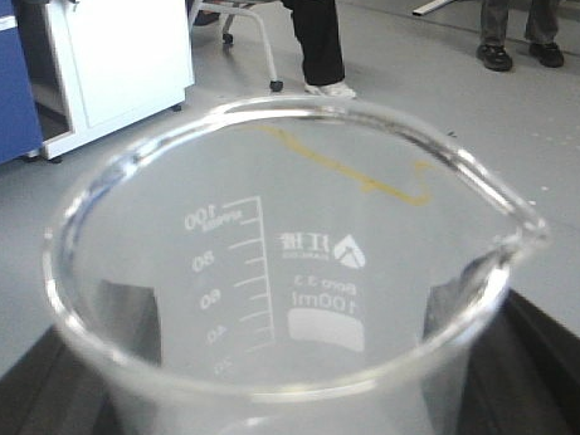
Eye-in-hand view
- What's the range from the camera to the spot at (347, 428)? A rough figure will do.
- 9 centimetres.
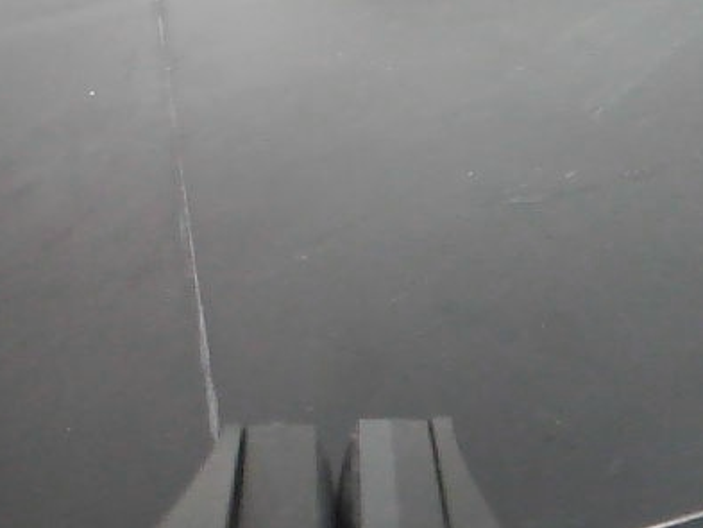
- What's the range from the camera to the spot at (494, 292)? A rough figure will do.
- 35 centimetres.
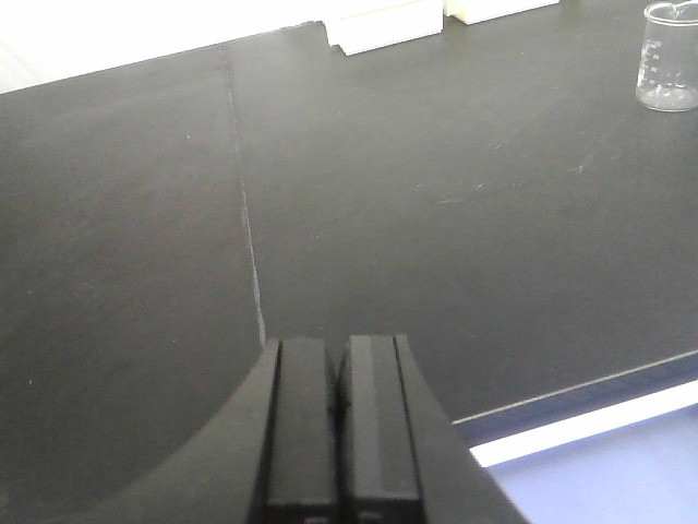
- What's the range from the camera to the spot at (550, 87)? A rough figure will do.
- 51 centimetres.
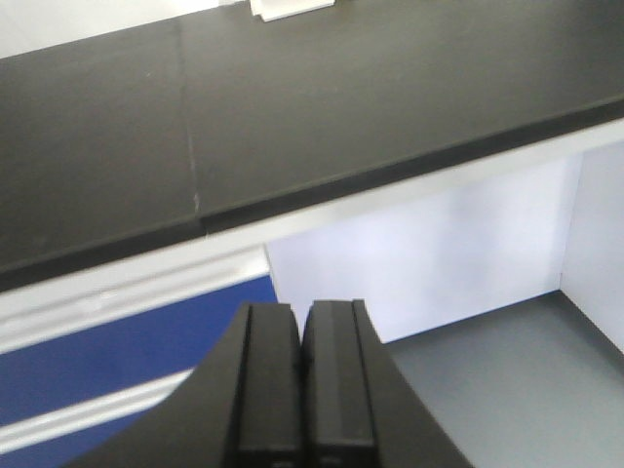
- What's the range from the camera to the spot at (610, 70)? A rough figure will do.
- 47 centimetres.
